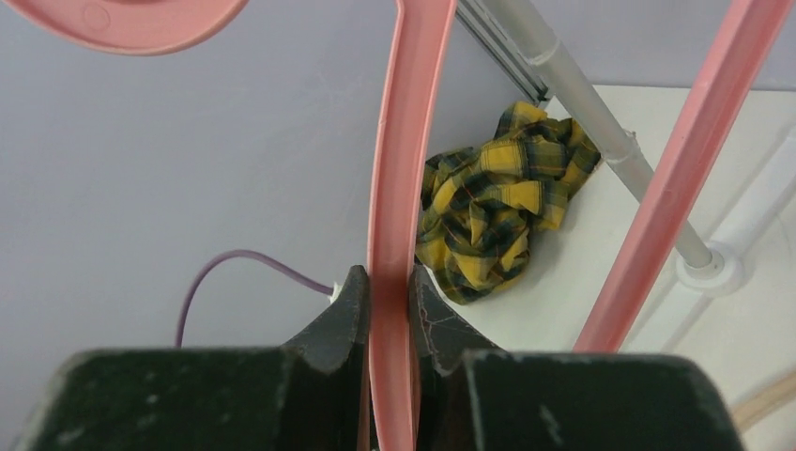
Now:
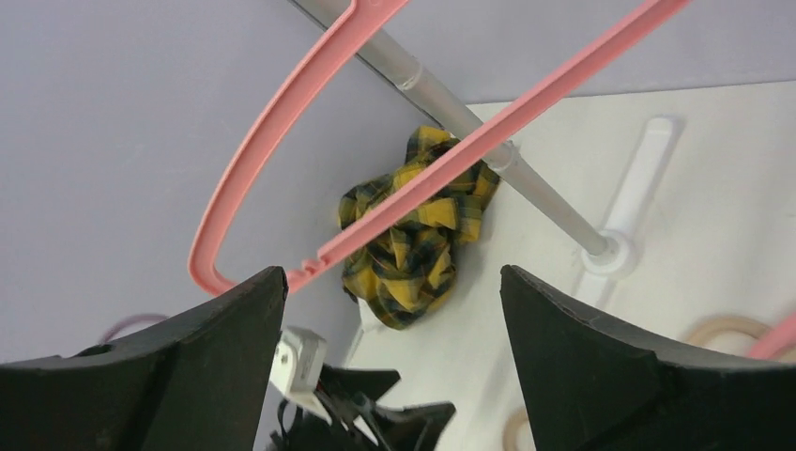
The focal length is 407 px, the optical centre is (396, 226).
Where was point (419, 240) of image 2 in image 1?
[497, 219]
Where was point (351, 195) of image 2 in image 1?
[432, 164]
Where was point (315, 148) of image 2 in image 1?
hidden
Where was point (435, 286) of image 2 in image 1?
[506, 268]
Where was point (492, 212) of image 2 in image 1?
[578, 202]
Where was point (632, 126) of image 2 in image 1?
[767, 129]
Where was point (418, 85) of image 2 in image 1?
[550, 61]
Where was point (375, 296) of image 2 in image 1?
[443, 268]
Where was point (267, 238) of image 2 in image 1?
[346, 194]
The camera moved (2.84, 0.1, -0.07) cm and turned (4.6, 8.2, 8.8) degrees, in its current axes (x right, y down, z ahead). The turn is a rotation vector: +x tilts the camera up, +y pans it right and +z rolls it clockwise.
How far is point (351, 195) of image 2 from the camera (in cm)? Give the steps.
In image 1: (432, 164)
Lens distortion: small
With the camera's turn undone = (432, 164) rotated by (-4.6, -8.2, -8.8) degrees = (366, 197)
Shift in x = 366 − 351 = 15 px
Pixels from centre = 366 − 396 = -30 px
Depth = (focal length × move right − pixels from centre × move ahead) / shift = (407 × 2.84 − (-30) × (-0.07)) / 15 = (1155.88 − 2.1) / 15 = 1153.78 / 15 = 76.9 cm
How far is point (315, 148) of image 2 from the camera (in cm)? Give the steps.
In image 1: hidden, so can't triangulate
Estimated depth ≈ 72.4 cm
